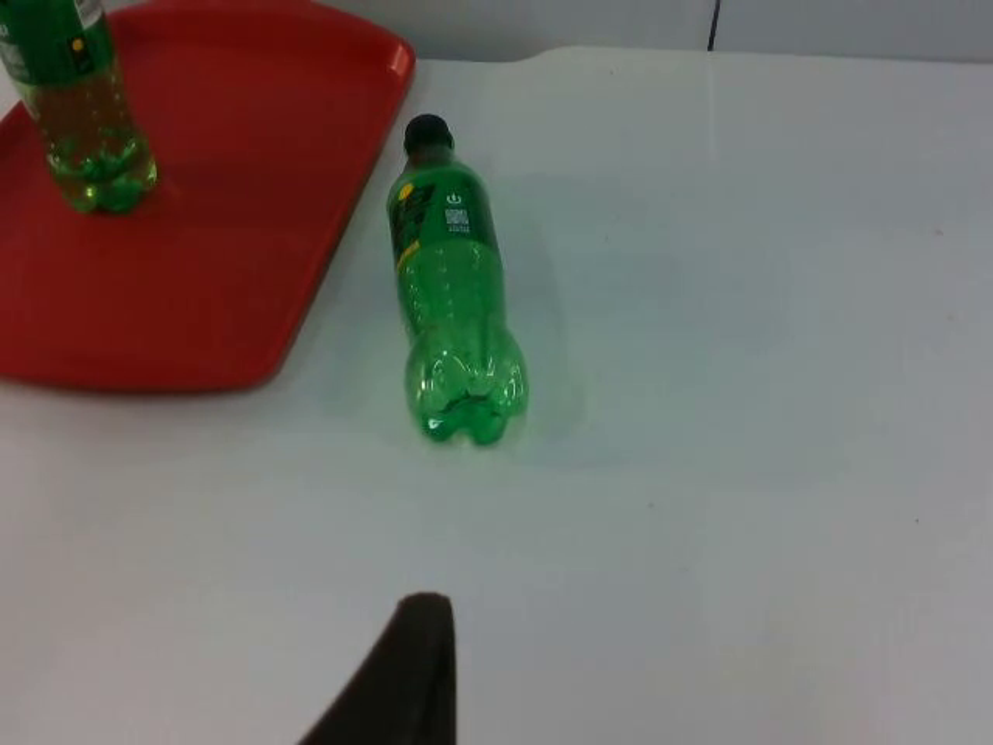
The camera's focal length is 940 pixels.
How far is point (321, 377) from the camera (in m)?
0.519
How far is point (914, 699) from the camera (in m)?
0.399
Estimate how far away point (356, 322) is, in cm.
54.6
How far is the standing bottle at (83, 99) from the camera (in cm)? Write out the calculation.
Real span ≈ 5.5 cm
Endpoints: (31, 117), (123, 86)
Span in pixels = √((123 - 31)² + (117 - 86)²) = 97 px
Depth = focal length × real span / span in pixels = 940 × 5.5 / 97 = 53.3 cm
